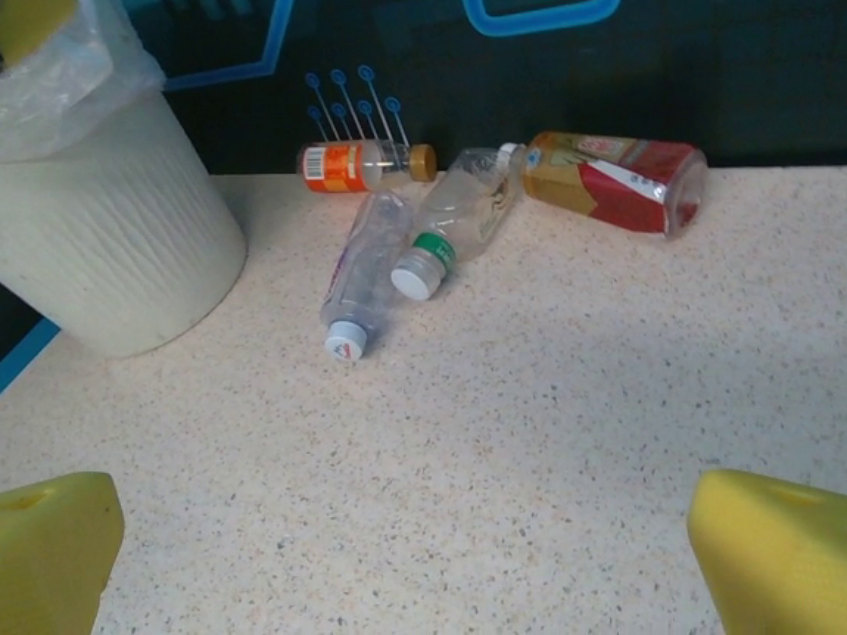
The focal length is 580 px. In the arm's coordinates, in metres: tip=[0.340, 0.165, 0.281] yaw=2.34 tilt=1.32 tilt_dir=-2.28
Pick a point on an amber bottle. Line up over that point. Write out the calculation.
Amber bottle: at (613, 183)
Spot straight below the gripper: below the image
Error right in the image ~ 0.108 m
Error up in the image ~ 0.347 m
Image right, in the arm's axes = (cos(yaw), sin(yaw)) = (cos(2.34), sin(2.34)) = (-0.696, 0.718)
Image up, in the arm's axes = (-sin(yaw), cos(yaw)) = (-0.718, -0.696)
Move = error right * image right + error up * image up = 0.108 * (-0.696, 0.718) + 0.347 * (-0.718, -0.696) = (-0.324, -0.164) m
Target = tip + move = (0.340, 0.165) + (-0.324, -0.164) = (0.016, 0.001) m
Distance to move = sqrt((-0.324)**2 + (-0.164)**2) = 0.363 m
Lined up already (within 0.02 m)? 0.363 >= 0.02, so no
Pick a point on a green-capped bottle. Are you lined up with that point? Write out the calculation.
Green-capped bottle: at (463, 214)
Spot straight below the gripper: below the image
Error right in the image ~ -0.015 m
Error up in the image ~ 0.380 m
Image right, in the arm's axes = (cos(yaw), sin(yaw)) = (cos(2.34), sin(2.34)) = (-0.696, 0.718)
Image up, in the arm's axes = (-sin(yaw), cos(yaw)) = (-0.718, -0.696)
Move = error right * image right + error up * image up = -0.015 * (-0.696, 0.718) + 0.380 * (-0.718, -0.696) = (-0.262, -0.275) m
Target = tip + move = (0.340, 0.165) + (-0.262, -0.275) = (0.078, -0.110) m
Distance to move = sqrt((-0.262)**2 + (-0.275)**2) = 0.380 m
Lined up (within 0.02 m)? 0.380 >= 0.02, so no
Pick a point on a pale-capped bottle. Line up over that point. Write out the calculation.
Pale-capped bottle: at (361, 273)
Spot straight below the gripper: below the image
Error right in the image ~ -0.109 m
Error up in the image ~ 0.333 m
Image right, in the arm's axes = (cos(yaw), sin(yaw)) = (cos(2.34), sin(2.34)) = (-0.696, 0.718)
Image up, in the arm's axes = (-sin(yaw), cos(yaw)) = (-0.718, -0.696)
Move = error right * image right + error up * image up = -0.109 * (-0.696, 0.718) + 0.333 * (-0.718, -0.696) = (-0.163, -0.310) m
Target = tip + move = (0.340, 0.165) + (-0.163, -0.310) = (0.177, -0.145) m
Distance to move = sqrt((-0.163)**2 + (-0.310)**2) = 0.350 m
Lined up already (within 0.02 m)? 0.350 >= 0.02, so no
